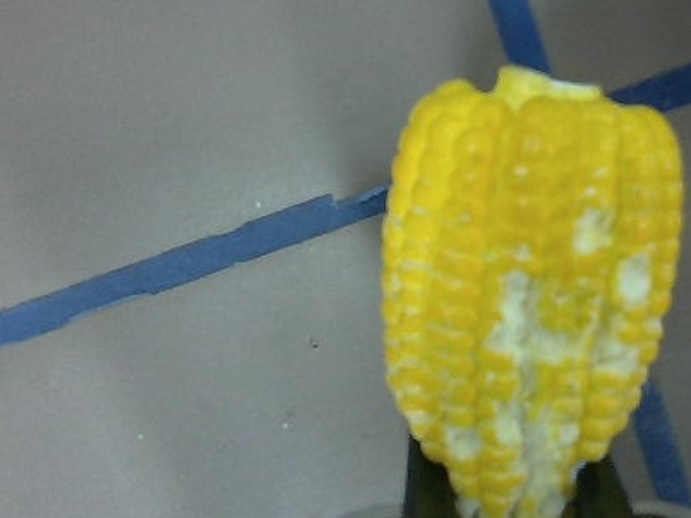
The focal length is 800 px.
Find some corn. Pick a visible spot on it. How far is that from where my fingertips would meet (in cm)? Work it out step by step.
Where the fingertips would meet: at (501, 471), depth ≈ 16.0 cm
Corn: at (532, 225), depth ≈ 12.1 cm
Ahead = object depth - fingertip depth = 12.1 - 16.0 = -3.9 cm
Right of the fingertips ≈ 0.2 cm
Down from the fingertips ≈ -5.2 cm
Total distance = √(ahead² + right² + down²) = √((-3.9)² + 0.2² + (-5.2)²) = 6.5 cm
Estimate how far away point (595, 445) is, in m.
0.13
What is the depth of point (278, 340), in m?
0.22
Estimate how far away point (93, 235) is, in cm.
21.8
